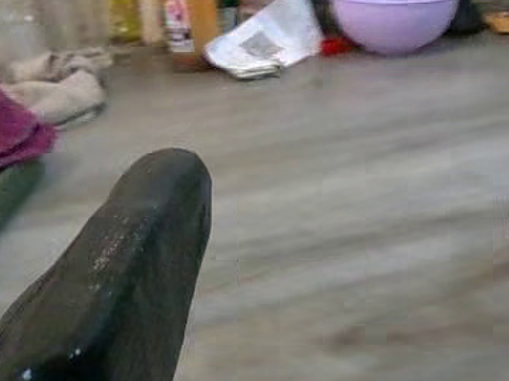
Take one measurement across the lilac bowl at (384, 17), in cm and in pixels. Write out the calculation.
Actual span: about 12.2 cm
Endpoints: (336, 17), (452, 17)
Apparent span = 452 - 336 = 116 px
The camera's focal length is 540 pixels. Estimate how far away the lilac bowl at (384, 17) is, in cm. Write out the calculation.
Distance from the camera = focal length * actual span / apparent span = 540 * 12.2 / 116 = 56.8 cm
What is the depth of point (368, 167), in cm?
35.4
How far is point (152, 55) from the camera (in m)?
0.606
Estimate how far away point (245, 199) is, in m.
0.322
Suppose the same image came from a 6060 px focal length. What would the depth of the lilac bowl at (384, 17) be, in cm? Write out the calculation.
Distance from the camera = focal length * actual span / apparent span = 6060 * 12.2 / 116 = 637.3 cm
